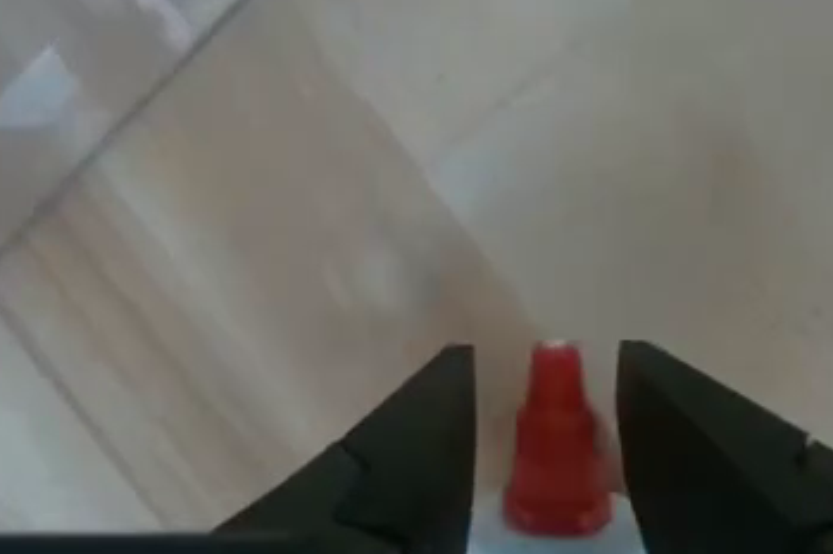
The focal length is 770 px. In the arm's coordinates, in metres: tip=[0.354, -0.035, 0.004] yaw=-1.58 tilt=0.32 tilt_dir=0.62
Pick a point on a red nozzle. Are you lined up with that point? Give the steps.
Red nozzle: pixel (555, 438)
Where the gripper would land: (563, 357)
Gap right in the picture ≈ 0.000 m
Gap up in the picture ≈ -0.010 m
Picture right, in the arm's axes = (cos(yaw), sin(yaw)) = (cos(-1.58), sin(-1.58)) = (-0.009, -1.000)
Picture up, in the arm's axes = (-sin(yaw), cos(yaw)) = (1.000, -0.009)
Move = gap right × picture right + gap up × picture up = 0.000 × (-0.009, -1.000) + (-0.010) × (1.000, -0.009) = (-0.010, 0.000) m
Goal = tip + move = (0.354, -0.035) + (-0.010, 0.000) = (0.344, -0.035) m
Length of the move = √((-0.010)² + 0.000²) = 0.010 m
Lined up (within 0.02 m)? 0.010 < 0.02, so yes
